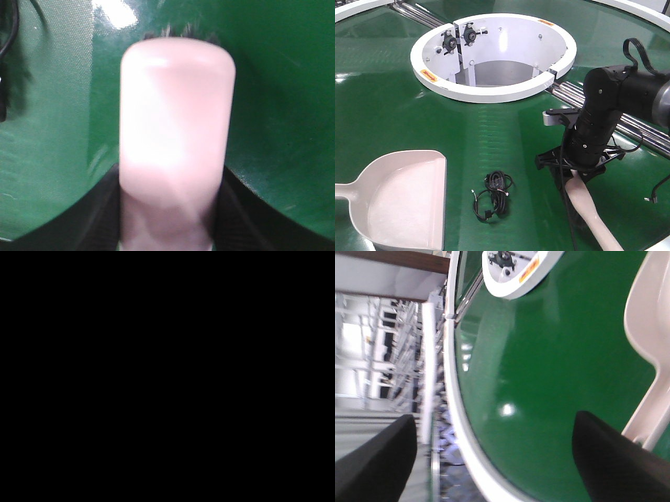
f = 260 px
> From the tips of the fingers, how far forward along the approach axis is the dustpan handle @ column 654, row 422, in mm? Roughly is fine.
118
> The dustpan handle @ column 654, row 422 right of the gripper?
Yep
